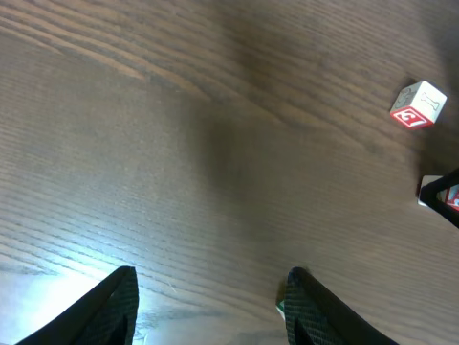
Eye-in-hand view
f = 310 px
> How broad is the cube at (420, 101)?
[1] 6.0 cm
[2] 4.2 cm
[2]
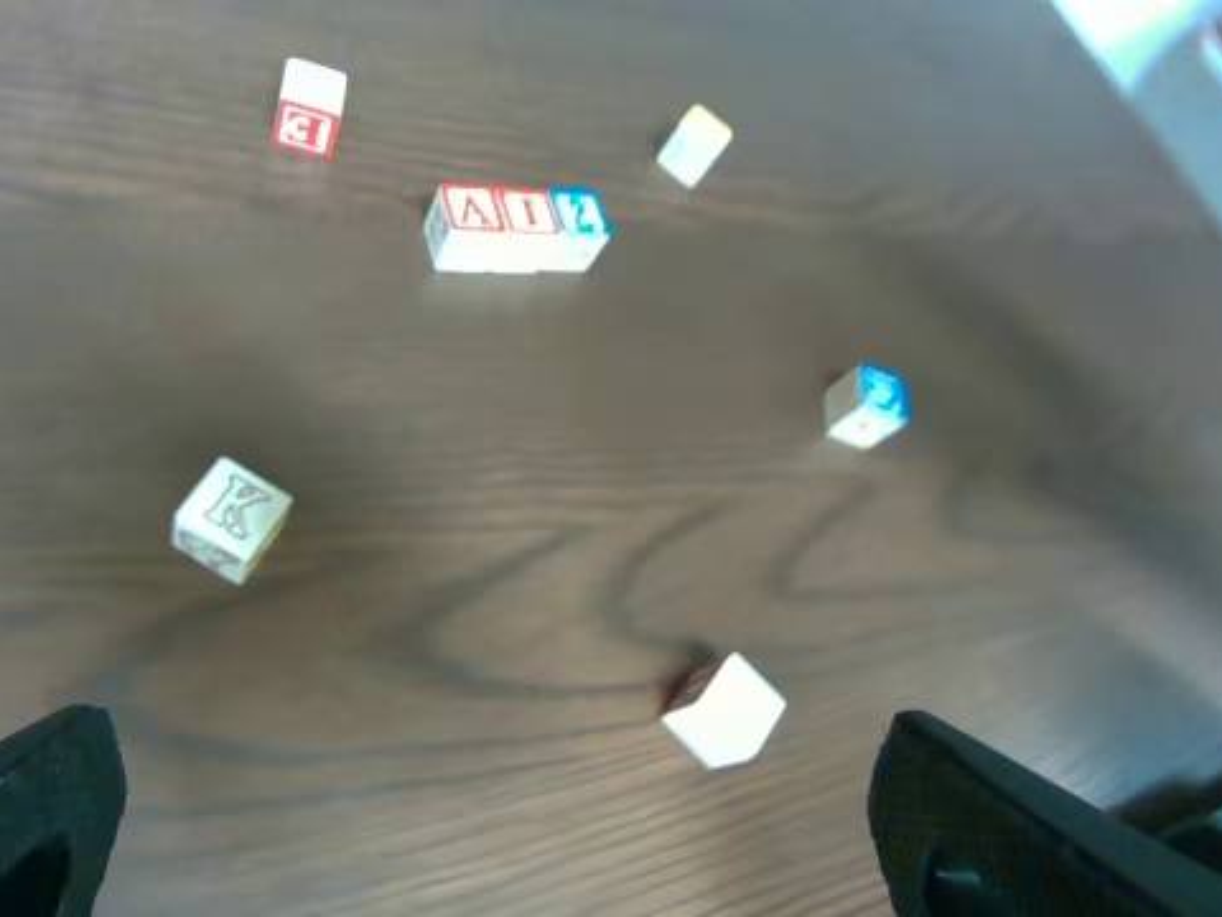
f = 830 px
> How broad is the block at (232, 513)?
[1] 1.5 cm
[2] 3.2 cm
[3] 15.0 cm
[4] 7.0 cm
[2]
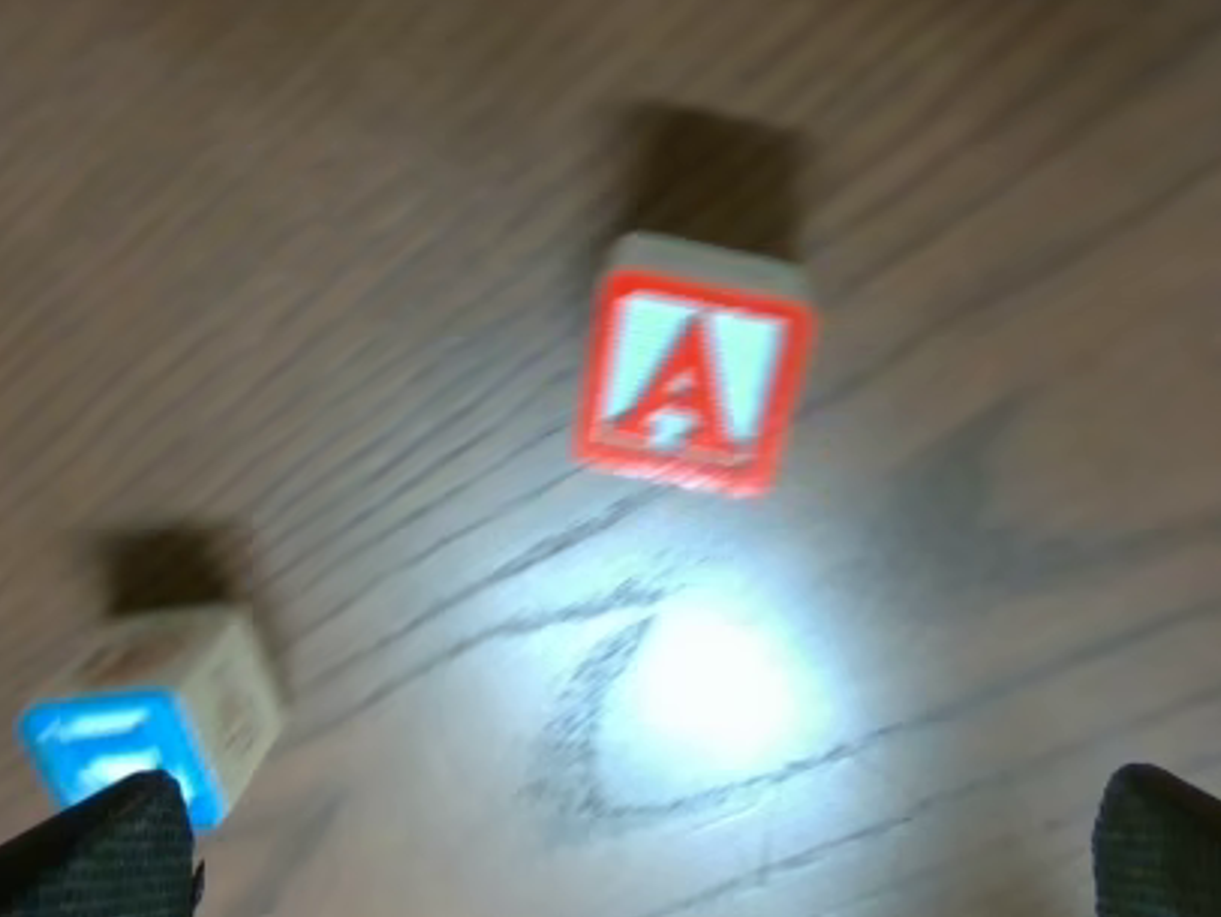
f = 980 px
> How broad is the red-marked block?
[1] 4.8 cm
[2] 3.0 cm
[3] 7.8 cm
[4] 12.5 cm
[2]
